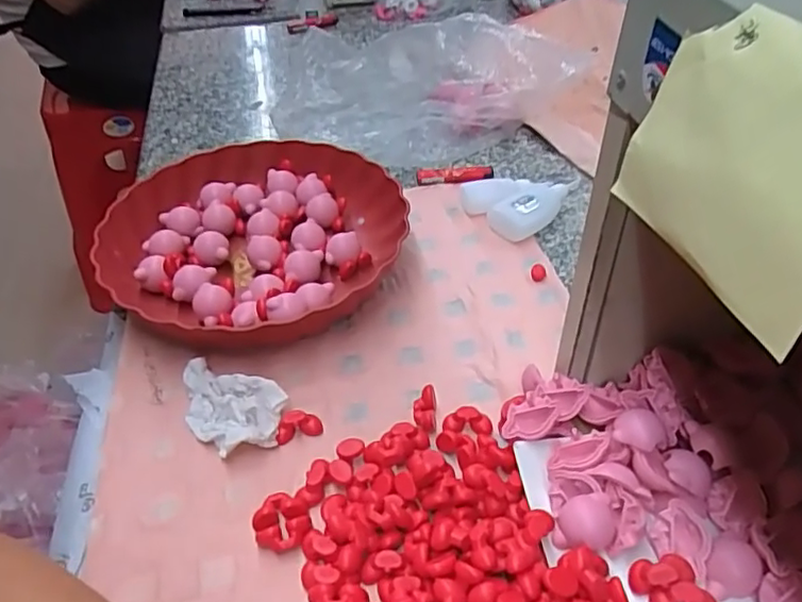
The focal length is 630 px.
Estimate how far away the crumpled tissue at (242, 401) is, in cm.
42.1
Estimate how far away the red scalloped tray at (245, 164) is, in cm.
53.3
